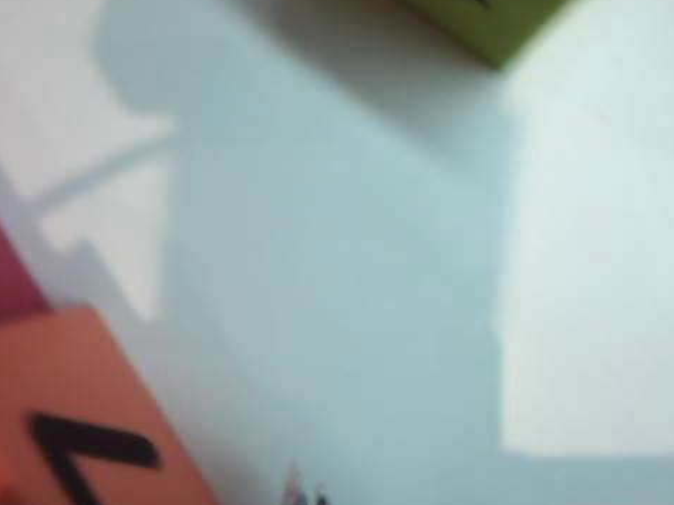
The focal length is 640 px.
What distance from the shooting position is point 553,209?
0.431 ft

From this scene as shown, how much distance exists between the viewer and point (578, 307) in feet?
0.431

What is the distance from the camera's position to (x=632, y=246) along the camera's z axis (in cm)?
13.1

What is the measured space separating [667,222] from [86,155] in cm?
11.9

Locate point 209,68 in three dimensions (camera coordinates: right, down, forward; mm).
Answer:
(-26, -37, 133)

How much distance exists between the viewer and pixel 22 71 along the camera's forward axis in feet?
0.440

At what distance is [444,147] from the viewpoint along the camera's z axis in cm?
13.2

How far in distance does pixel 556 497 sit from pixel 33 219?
0.398 feet

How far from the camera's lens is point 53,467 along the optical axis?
89 mm

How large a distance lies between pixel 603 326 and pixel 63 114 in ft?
0.388

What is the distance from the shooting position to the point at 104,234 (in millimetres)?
134

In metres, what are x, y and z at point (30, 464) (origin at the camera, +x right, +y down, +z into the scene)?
(-0.040, 0.027, 0.086)

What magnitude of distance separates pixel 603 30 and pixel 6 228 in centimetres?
12.7

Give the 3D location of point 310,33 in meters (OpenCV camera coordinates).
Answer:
(-0.005, -0.044, 0.132)

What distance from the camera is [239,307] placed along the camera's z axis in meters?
0.133

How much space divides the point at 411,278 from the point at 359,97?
0.038 meters

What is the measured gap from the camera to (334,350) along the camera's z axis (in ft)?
0.436

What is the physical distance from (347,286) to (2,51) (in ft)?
0.274
